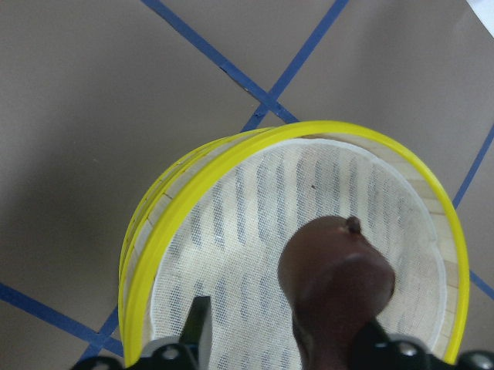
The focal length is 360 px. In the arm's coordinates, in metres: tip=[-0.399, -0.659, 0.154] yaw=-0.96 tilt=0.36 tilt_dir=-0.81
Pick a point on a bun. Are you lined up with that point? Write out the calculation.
Bun: pixel (336, 277)
Where the gripper would land: (276, 314)
Offset right in the image ≈ 0.007 m
Offset up in the image ≈ 0.027 m
Image right, in the arm's axes = (cos(yaw), sin(yaw)) = (cos(-0.96), sin(-0.96)) = (0.574, -0.819)
Image up, in the arm's axes = (-sin(yaw), cos(yaw)) = (0.819, 0.574)
Move = offset right · image right + offset up · image up = 0.007 · (0.574, -0.819) + 0.027 · (0.819, 0.574) = (0.026, 0.010) m
Goal = tip + move = (-0.399, -0.659) + (0.026, 0.010) = (-0.373, -0.649) m
Distance to move = √(0.026² + 0.010²) = 0.028 m
Lined up (within 0.02 m)? 0.028 ≥ 0.02, so no
